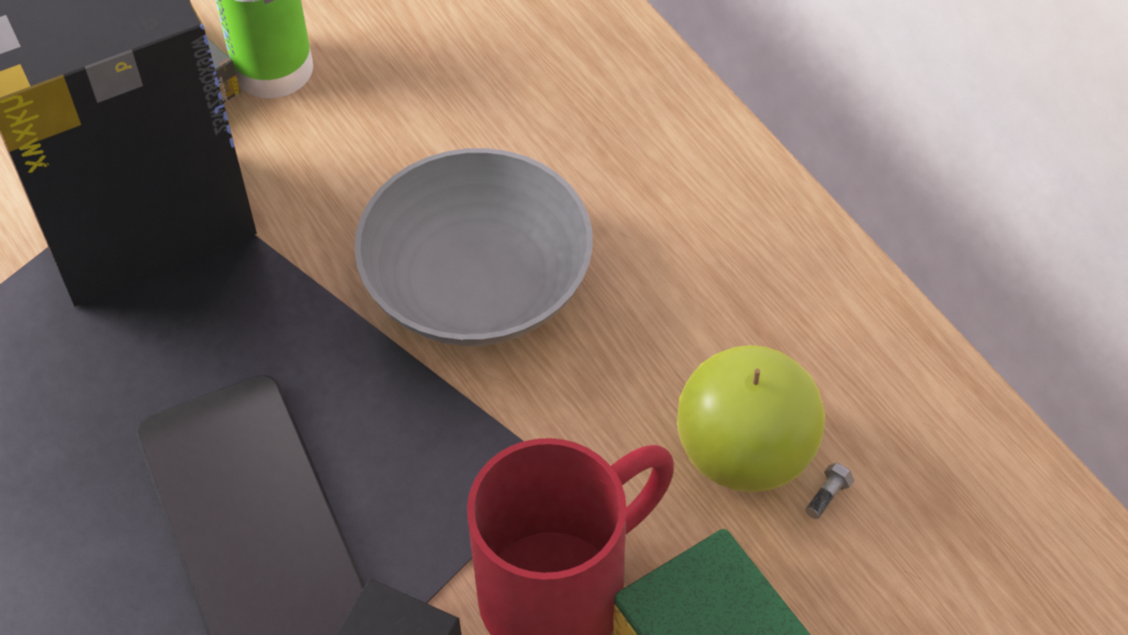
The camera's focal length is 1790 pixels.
### I need the depth offset of the point at (x=304, y=35) relative to the mug at (x=556, y=531), please. Reply in plain English.
From the viewpoint, the point at (x=304, y=35) is farther than the mug at (x=556, y=531) by approximately 14.3 cm.

### The bowl at (x=474, y=246) is less than 200 cm from camera, true? Return a boolean.
True

### What's the camera's distance to the point at (x=469, y=331)? Reply in plain English.
The estimated depth of the point at (x=469, y=331) from the camera is 89.9 cm.

